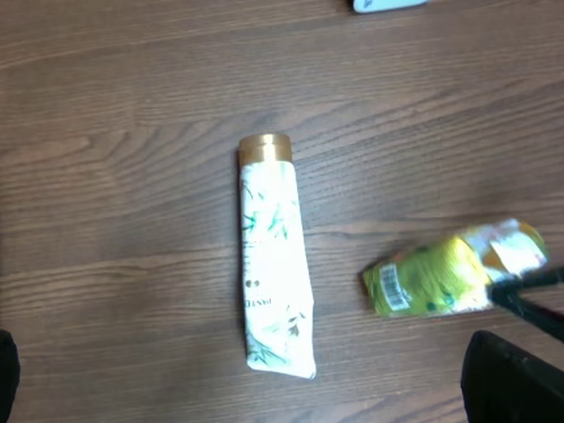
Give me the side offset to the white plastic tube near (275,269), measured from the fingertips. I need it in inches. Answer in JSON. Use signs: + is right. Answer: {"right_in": 1.4}
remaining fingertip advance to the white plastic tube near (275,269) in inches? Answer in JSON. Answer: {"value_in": 8.9}
